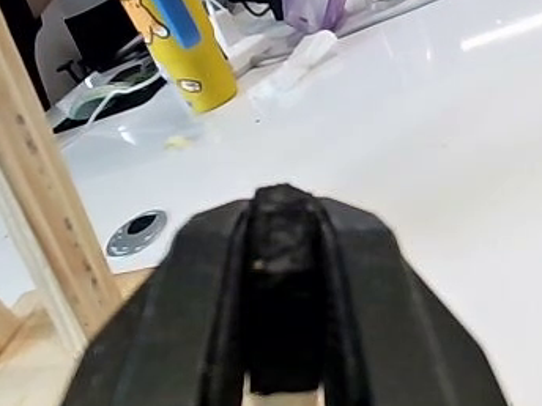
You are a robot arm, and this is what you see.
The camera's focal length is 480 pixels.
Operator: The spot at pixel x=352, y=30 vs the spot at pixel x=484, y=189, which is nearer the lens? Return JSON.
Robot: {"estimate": "spot at pixel x=484, y=189"}
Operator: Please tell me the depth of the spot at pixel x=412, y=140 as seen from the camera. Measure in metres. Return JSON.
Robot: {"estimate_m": 0.344}
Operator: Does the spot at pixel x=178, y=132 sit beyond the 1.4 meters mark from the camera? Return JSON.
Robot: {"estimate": false}
